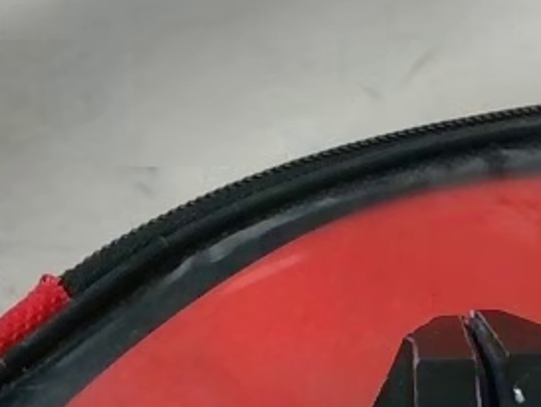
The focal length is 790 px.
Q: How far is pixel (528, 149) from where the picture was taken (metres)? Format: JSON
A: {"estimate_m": 0.123}
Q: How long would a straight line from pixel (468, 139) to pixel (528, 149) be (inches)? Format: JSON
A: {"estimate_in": 0.4}
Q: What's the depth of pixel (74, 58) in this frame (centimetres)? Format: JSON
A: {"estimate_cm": 18.5}
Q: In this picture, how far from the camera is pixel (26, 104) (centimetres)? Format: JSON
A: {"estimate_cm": 17.8}
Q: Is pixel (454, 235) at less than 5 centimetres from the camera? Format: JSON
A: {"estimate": false}
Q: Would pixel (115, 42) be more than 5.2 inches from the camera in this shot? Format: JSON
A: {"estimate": true}
